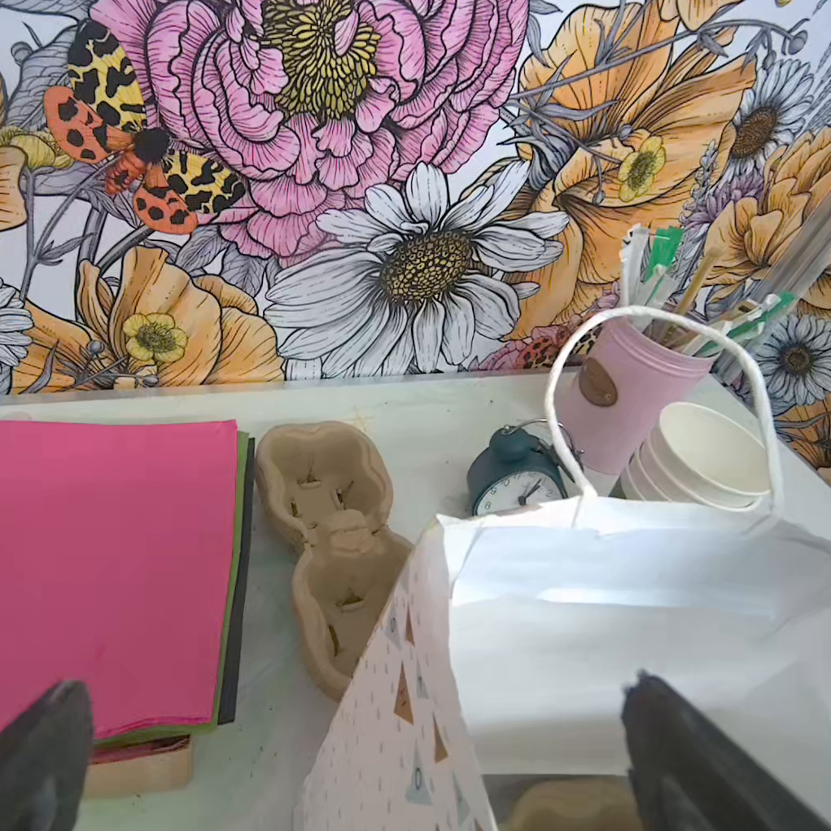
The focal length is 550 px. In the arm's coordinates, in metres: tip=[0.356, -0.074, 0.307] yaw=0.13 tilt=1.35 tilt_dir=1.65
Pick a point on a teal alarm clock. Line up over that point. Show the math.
Teal alarm clock: pixel (513, 474)
Where the gripper would land: below the image
Gap right in the image ≈ 0.183 m
Gap up in the image ≈ 0.283 m
Image right, in the arm's axes = (cos(yaw), sin(yaw)) = (cos(0.13), sin(0.13)) = (0.992, 0.130)
Image up, in the arm's axes = (-sin(yaw), cos(yaw)) = (-0.130, 0.992)
Move = gap right * image right + gap up * image up = 0.183 * (0.992, 0.130) + 0.283 * (-0.130, 0.992) = (0.145, 0.305) m
Goal = tip + move = (0.356, -0.074) + (0.145, 0.305) = (0.501, 0.231) m
Length of the move = sqrt(0.145^2 + 0.305^2) = 0.338 m
Lined up before moving (within 0.02 m)? 0.338 >= 0.02, so no
